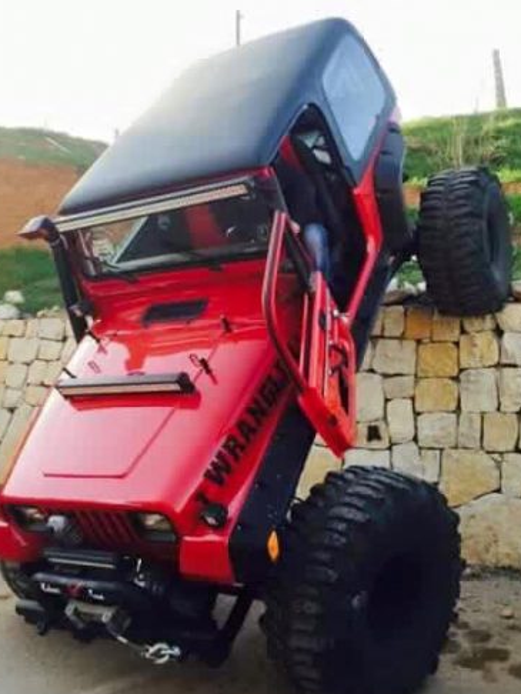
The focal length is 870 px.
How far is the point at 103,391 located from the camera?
4348 millimetres

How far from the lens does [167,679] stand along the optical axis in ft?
14.4

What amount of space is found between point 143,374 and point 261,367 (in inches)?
23.8

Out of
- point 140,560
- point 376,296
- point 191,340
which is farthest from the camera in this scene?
point 376,296

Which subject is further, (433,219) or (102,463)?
(433,219)

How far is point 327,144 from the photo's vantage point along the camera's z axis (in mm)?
4892

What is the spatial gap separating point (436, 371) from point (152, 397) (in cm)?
265

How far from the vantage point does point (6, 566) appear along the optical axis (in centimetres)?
458

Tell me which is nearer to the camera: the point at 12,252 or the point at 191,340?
the point at 191,340

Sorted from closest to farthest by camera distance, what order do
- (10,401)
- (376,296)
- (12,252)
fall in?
(376,296) → (10,401) → (12,252)

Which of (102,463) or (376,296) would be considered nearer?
(102,463)

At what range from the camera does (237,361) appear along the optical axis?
4169 mm

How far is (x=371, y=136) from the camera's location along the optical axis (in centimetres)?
535

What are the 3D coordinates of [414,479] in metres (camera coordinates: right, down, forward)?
(0.74, 0.63, 4.16)

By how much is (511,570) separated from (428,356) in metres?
1.54

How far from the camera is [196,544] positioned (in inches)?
140

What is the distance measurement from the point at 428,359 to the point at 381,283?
1.06 metres

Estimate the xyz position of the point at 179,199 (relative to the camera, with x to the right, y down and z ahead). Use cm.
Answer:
(-41, -74, 436)

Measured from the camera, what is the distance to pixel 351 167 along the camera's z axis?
4981 mm

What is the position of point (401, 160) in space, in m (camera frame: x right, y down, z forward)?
(0.90, -1.19, 5.52)

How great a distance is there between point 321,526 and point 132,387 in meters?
1.16

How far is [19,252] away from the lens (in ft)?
48.6

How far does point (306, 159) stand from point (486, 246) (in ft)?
5.29
